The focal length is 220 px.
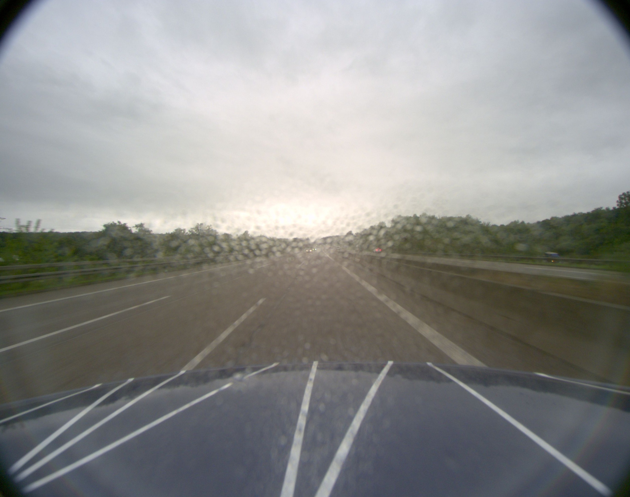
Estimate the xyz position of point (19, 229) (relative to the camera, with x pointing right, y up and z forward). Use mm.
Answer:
(-24063, 1775, 17953)

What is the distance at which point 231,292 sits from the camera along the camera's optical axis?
8.85m

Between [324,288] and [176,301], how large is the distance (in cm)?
534

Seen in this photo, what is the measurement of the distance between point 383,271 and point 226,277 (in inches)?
375

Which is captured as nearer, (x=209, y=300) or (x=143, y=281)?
(x=209, y=300)

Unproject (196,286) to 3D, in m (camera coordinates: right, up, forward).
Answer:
(-5.70, -1.70, 10.51)

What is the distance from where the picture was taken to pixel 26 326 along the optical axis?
17.8 feet

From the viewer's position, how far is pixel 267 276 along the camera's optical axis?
45.6 ft

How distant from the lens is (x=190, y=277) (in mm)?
14173

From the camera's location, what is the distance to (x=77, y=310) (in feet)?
22.5

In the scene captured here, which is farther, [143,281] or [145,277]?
[145,277]

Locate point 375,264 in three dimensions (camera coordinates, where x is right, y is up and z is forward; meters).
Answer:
(3.70, -0.84, 13.70)

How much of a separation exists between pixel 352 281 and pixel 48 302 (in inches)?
464

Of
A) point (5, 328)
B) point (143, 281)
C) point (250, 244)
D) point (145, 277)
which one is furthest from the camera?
point (250, 244)

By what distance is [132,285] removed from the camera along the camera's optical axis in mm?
11541

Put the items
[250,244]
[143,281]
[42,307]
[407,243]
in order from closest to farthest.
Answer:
[42,307] < [143,281] < [250,244] < [407,243]

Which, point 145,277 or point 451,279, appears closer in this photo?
point 451,279

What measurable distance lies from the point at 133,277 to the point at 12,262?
1151cm

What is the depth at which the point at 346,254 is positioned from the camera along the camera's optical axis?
33.3 meters

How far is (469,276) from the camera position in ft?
23.5

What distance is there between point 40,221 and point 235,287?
2161 centimetres

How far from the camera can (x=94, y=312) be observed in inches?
257

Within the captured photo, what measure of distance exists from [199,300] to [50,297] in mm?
7052
